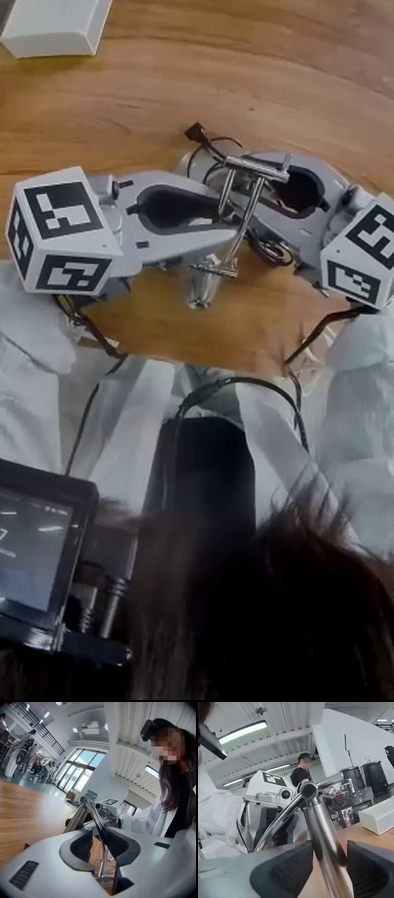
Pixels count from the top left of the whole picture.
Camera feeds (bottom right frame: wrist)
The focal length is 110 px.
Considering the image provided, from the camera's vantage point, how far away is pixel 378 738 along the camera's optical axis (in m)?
2.737

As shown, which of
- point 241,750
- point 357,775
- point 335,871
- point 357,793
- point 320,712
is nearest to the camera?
point 335,871

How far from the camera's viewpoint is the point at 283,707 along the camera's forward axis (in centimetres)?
190.4

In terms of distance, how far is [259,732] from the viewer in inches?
107.92

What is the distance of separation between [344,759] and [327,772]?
3.041ft

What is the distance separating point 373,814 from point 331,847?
15.44 inches

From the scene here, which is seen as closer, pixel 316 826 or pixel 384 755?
pixel 316 826

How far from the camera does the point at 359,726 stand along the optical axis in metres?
2.793

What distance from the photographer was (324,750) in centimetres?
239.3

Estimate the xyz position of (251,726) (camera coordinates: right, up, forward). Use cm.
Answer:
(-97.1, 139.7, 189.8)

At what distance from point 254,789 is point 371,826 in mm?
448

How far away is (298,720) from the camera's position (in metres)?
2.466

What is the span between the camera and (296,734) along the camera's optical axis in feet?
9.639

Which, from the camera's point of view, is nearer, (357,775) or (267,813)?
(267,813)

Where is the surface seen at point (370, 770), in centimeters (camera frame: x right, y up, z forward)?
(213.0, 86.4, 249.4)

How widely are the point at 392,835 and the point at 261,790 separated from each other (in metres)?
0.444

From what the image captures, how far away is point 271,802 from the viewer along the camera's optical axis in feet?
0.649
